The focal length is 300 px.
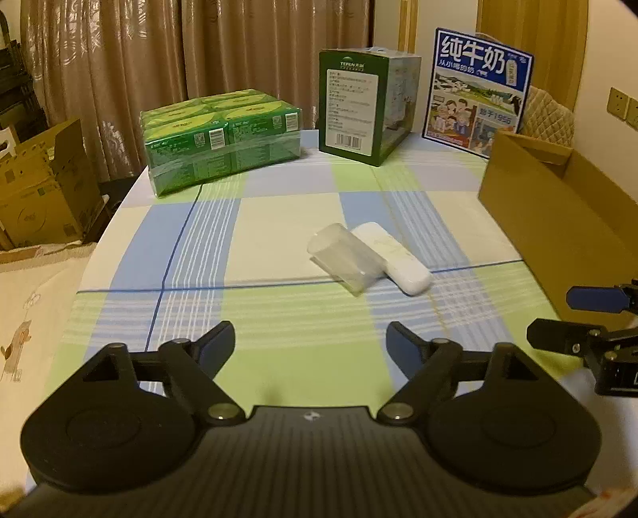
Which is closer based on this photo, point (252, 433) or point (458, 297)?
point (252, 433)

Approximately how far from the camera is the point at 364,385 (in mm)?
227

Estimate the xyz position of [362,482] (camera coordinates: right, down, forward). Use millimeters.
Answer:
(9, 40, 40)

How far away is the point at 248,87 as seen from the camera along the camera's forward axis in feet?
4.07

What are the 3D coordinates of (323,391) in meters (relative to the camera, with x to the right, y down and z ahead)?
(0.010, 0.111, 0.223)

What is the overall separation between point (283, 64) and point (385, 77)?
1007mm

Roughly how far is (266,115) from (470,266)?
1.243 ft

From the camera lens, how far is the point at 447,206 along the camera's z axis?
0.43 m

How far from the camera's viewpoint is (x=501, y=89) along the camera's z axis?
470mm

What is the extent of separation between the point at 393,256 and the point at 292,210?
0.16 meters

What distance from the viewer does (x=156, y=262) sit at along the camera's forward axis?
327 mm

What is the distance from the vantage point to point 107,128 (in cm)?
118.7

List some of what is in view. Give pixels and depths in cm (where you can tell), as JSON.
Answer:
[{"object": "green carton", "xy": [367, 104], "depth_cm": 44.8}, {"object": "clear plastic cup", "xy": [343, 259]}, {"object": "blue milk carton", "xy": [479, 88], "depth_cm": 49.8}, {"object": "table", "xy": [279, 207], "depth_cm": 41.2}, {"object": "wrapped green pack", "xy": [219, 140], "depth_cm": 42.4}, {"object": "open cardboard box", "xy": [558, 223], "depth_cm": 26.1}]

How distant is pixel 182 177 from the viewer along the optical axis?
427 mm

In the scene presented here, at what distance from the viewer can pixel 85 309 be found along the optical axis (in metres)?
0.27

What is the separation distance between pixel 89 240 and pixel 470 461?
1.21 m

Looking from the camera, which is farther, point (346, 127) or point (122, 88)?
point (122, 88)
